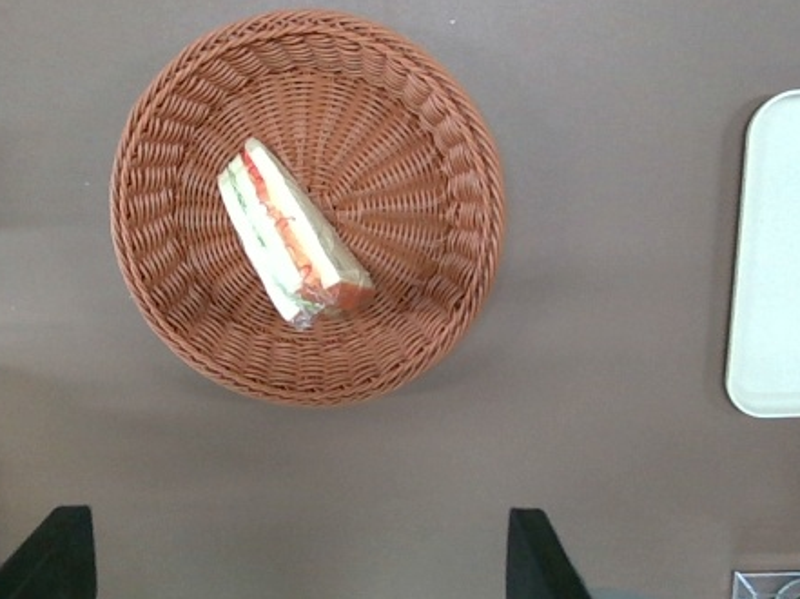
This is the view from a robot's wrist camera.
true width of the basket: 290 mm
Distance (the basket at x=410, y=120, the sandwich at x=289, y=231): 139 mm
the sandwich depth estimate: 483 mm
